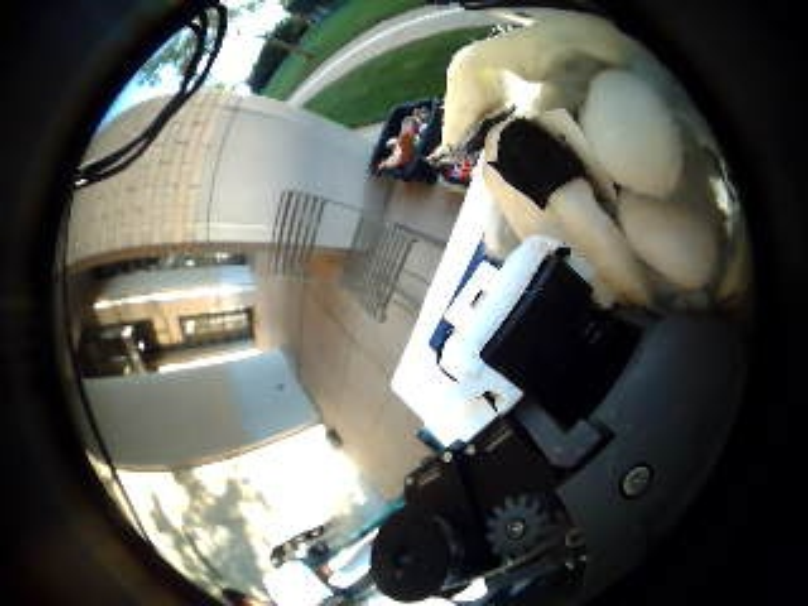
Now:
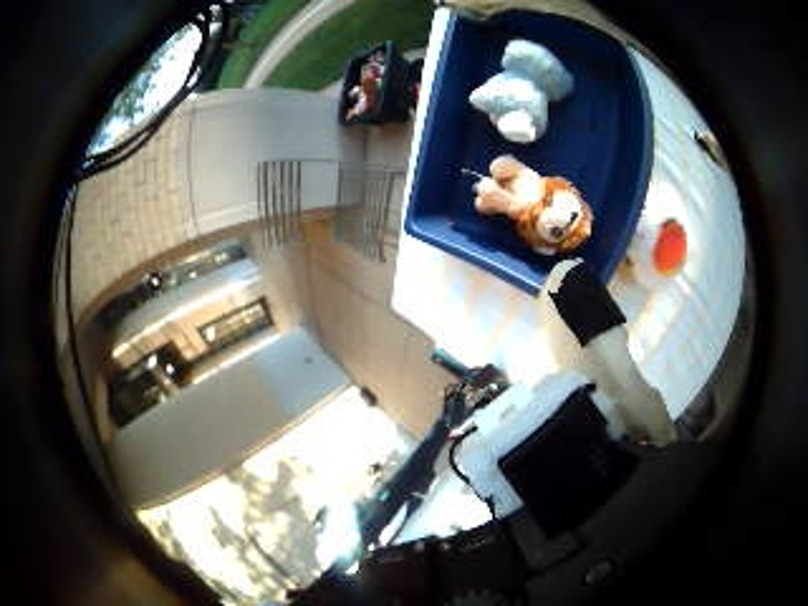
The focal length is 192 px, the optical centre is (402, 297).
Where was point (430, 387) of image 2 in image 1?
[402, 445]
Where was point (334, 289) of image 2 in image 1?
[325, 325]
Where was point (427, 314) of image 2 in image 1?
[425, 403]
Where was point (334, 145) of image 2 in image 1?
[360, 191]
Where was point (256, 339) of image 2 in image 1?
[233, 348]
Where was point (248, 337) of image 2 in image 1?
[226, 343]
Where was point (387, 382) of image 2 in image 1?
[358, 429]
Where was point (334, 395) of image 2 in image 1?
[300, 429]
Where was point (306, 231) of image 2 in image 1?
[313, 264]
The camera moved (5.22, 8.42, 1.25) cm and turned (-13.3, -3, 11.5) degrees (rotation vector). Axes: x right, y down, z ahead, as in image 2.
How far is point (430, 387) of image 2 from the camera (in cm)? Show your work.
In image 1: (402, 445)
Lens distortion: too large to triangulate
Depth by eye ≈ 185.7 cm
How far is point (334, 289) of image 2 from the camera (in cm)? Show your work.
In image 1: (325, 325)
Lens distortion: small
Without the rotation = (325, 325) rotated by (13.3, 3, -11.5) degrees = (340, 294)
Parallax in x = 340 − 334 = 6 px, too small to triangulate
Depth by eye ≈ 235.7 cm
